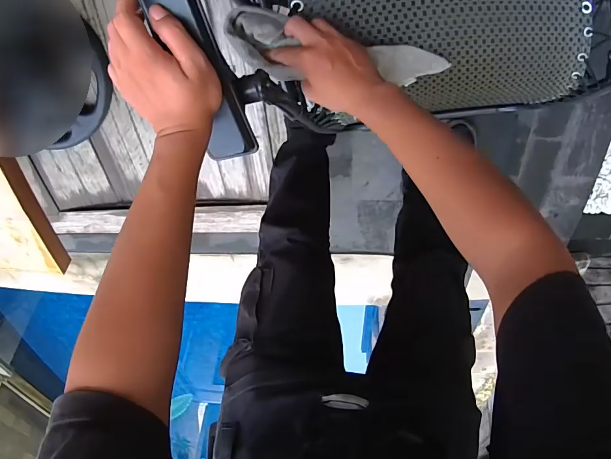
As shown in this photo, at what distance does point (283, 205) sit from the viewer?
0.74 meters

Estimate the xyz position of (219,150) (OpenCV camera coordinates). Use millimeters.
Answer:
(-88, -83, 406)

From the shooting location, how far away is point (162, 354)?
0.27 m

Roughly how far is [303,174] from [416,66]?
344 millimetres

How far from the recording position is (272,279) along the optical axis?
0.65m

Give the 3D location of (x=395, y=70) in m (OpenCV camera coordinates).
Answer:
(0.125, -0.215, 0.511)

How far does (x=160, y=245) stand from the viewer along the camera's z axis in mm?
292

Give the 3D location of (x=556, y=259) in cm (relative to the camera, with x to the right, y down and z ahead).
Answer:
(18.8, 2.2, 25.8)

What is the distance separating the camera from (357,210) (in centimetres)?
120.5

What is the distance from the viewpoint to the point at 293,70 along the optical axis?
436 mm

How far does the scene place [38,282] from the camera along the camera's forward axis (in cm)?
164.1

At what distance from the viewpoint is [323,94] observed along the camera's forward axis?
0.43m

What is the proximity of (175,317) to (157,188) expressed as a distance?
103 mm

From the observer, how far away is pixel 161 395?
0.880 ft
